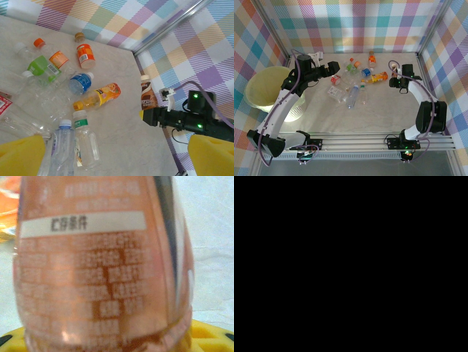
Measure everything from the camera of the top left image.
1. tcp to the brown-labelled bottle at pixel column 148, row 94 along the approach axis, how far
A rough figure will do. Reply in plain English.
38 centimeters forward.
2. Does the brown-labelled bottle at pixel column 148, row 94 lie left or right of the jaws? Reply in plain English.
I'm going with right.
